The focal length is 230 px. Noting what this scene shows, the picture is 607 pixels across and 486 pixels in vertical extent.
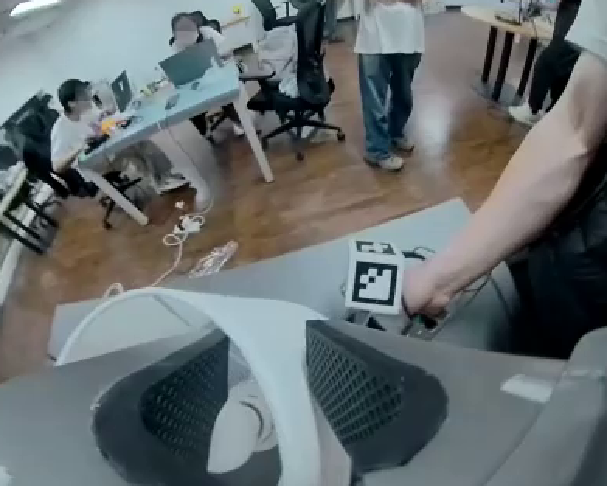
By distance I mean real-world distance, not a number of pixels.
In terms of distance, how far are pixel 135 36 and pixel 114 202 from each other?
321.6cm

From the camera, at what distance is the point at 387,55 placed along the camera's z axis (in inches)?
36.67

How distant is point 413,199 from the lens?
137.5cm

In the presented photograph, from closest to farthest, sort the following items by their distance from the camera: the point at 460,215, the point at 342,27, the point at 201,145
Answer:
the point at 460,215 < the point at 201,145 < the point at 342,27

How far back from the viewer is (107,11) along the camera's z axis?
1.78m

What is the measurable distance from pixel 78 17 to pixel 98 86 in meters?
1.30

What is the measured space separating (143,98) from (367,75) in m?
1.50

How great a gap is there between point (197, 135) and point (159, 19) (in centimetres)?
267.3

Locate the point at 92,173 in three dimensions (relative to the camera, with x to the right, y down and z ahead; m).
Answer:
(-1.382, -0.423, 1.118)

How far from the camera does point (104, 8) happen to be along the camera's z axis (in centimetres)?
171.6

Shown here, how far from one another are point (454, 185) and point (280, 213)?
1119 millimetres

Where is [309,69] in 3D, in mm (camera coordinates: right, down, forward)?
(75, -1042, 1196)

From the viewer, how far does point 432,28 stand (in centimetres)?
257.7

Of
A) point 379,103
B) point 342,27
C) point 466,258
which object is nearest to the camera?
point 466,258

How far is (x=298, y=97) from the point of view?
1.32 metres

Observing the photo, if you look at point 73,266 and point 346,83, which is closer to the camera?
point 73,266

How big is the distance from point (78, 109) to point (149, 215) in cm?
101.0

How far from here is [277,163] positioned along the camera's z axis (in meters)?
1.70

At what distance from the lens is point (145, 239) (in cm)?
158.3

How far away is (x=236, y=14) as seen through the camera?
90.33 inches

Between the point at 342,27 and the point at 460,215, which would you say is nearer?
the point at 460,215

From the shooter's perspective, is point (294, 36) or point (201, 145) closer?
point (294, 36)

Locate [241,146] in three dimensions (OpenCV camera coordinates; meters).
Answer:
(-0.527, -0.838, 1.876)
